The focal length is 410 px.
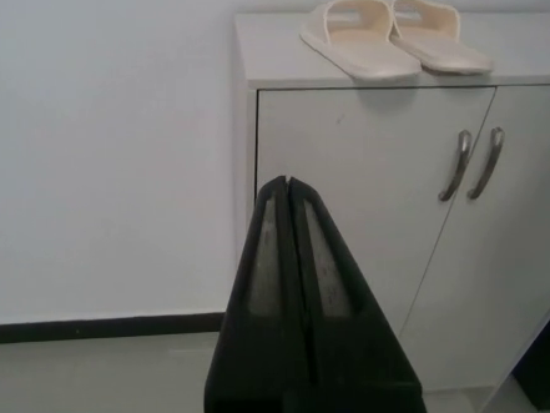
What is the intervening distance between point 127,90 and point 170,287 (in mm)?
448

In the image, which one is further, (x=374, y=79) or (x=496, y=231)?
(x=496, y=231)

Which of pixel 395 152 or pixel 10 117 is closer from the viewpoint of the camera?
pixel 395 152

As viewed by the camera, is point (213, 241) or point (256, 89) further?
point (213, 241)

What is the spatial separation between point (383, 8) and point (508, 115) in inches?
6.97

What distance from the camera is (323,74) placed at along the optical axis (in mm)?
391

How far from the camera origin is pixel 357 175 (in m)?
0.46

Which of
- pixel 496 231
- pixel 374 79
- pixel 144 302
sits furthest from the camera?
pixel 144 302

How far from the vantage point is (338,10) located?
1.433 feet

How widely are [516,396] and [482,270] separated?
0.59 m

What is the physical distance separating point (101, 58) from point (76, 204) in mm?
279

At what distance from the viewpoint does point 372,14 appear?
448mm

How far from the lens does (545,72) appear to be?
0.43 m

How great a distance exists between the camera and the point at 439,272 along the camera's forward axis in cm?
58.5

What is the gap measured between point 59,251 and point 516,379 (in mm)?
1076

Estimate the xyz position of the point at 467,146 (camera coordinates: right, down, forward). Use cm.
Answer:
(20.7, -6.5, 45.2)

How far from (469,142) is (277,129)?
0.21 metres

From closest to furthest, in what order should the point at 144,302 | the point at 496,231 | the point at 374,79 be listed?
the point at 374,79 < the point at 496,231 < the point at 144,302

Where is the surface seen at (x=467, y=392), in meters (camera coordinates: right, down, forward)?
(0.432, 0.421, 0.935)

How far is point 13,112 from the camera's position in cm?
62.7

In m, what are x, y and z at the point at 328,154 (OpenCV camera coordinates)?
(0.055, -0.056, 0.436)

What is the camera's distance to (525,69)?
44.0 cm

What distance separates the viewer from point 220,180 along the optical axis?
2.471ft
